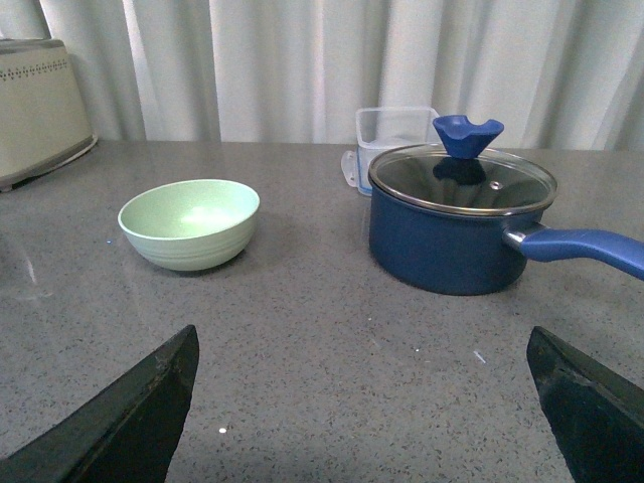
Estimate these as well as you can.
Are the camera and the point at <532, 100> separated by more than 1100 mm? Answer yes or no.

no

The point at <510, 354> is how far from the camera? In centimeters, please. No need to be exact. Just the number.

30

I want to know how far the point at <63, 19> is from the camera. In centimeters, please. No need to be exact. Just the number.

67

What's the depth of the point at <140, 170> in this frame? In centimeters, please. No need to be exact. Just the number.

65

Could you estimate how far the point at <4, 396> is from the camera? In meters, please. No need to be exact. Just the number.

0.27

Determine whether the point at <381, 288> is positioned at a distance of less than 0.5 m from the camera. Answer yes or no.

yes

